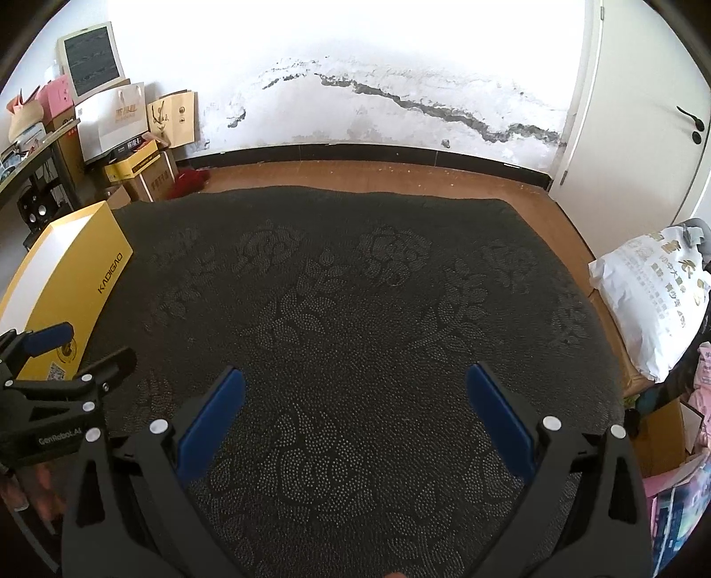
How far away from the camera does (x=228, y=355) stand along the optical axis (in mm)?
235

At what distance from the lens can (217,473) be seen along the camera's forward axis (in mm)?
164

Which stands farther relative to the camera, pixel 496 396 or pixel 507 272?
pixel 507 272

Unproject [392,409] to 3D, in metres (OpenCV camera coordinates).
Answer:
(0.028, 0.097, 0.209)

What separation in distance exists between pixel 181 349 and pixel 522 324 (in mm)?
367

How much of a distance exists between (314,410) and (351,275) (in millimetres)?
151

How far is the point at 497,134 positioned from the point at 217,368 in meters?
1.675

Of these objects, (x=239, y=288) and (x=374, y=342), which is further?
(x=239, y=288)

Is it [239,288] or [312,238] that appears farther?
[312,238]

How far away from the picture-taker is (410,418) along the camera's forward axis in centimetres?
20.4

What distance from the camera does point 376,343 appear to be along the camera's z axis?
249 mm

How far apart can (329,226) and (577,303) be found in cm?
35.8

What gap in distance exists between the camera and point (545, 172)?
1320 millimetres

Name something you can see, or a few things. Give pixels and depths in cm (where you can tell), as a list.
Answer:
- white sack [653, 303]
- wooden floor [378, 174]: 134.4 cm

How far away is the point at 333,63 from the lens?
3.314ft

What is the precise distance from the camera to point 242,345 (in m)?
0.243

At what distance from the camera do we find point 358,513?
0.154m

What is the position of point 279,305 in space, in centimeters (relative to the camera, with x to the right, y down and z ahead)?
(-8.1, 1.4, 27.5)
